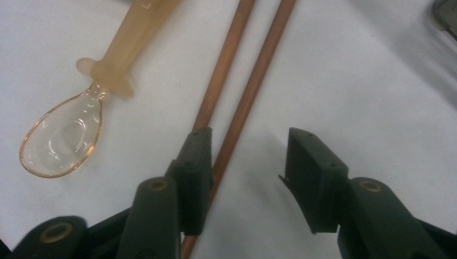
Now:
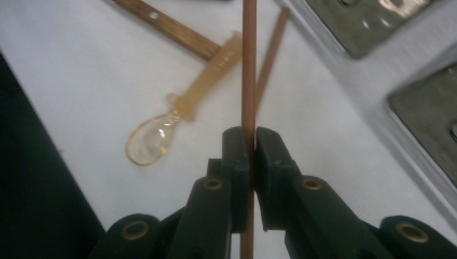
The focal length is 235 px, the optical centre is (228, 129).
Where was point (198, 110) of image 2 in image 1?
[136, 79]
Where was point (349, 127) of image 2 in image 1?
[373, 67]
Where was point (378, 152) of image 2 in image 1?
[423, 99]
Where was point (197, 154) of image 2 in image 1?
[145, 146]
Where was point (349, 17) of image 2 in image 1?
out of view
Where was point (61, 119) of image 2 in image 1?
out of view
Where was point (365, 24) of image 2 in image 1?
out of view
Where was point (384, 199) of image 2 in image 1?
[439, 169]
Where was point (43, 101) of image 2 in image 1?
out of view
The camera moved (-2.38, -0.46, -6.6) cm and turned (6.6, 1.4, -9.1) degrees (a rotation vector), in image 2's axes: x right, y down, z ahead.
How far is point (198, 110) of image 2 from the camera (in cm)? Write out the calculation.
Match in image 1: (136, 79)
Lens distortion: small
Corrected for the turn = (136, 79) rotated by (-6.6, -1.4, 9.1) degrees = (138, 92)
Disparity in x = 138 - 198 = -60 px
Pixels from centre = 138 - 228 = -90 px
Depth = (focal length · move right - pixels from centre · move ahead) / disparity = (235 · (-2.38) - (-90) · (-6.6)) / (-60) = (-559.3 - 594) / (-60) = -1153.3 / (-60) = 19.2 cm
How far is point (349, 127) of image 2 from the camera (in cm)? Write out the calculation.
Match in image 1: (373, 67)
Lens distortion: small
Corrected for the turn = (373, 67) rotated by (-6.6, -1.4, 9.1) degrees = (368, 118)
Disparity in x = 368 - 349 = 19 px
Pixels from centre = 368 - 228 = 140 px
Depth = (focal length · move right - pixels from centre · move ahead) / disparity = (235 · (-2.38) - 140 · (-6.6)) / 19 = (-559.3 - (-924)) / 19 = 364.7 / 19 = 19.2 cm
